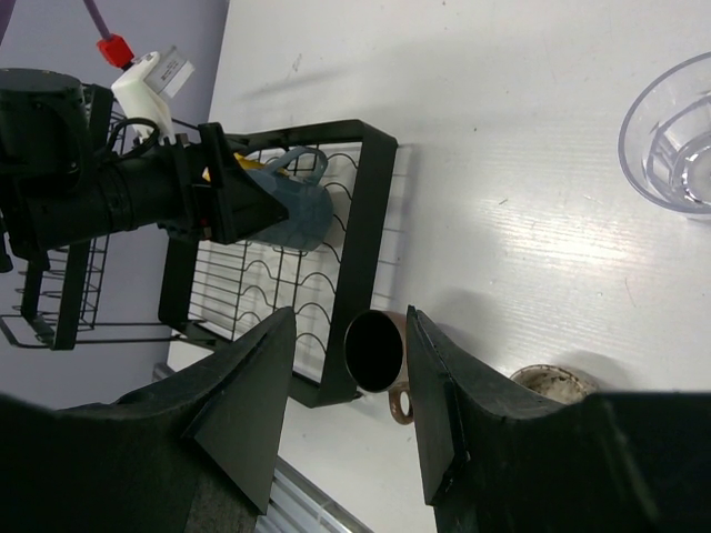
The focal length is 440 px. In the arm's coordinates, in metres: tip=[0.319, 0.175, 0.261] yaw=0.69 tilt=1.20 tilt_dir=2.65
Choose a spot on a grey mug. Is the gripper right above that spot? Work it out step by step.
Grey mug: at (307, 202)
Going straight down, the gripper lands at: (589, 329)
Error right in the image: about -0.252 m
Error up in the image: about 0.136 m
Image right, in the arm's axes = (cos(yaw), sin(yaw)) = (cos(0.69), sin(0.69)) = (0.771, 0.637)
Image up, in the arm's axes = (-sin(yaw), cos(yaw)) = (-0.637, 0.771)
Move = error right * image right + error up * image up = -0.252 * (0.771, 0.637) + 0.136 * (-0.637, 0.771) = (-0.281, -0.056) m
Goal = tip + move = (0.319, 0.175) + (-0.281, -0.056) = (0.038, 0.119) m
Distance to move = sqrt((-0.281)^2 + (-0.056)^2) = 0.287 m
Lined up (within 0.02 m)? 0.287 >= 0.02, so no
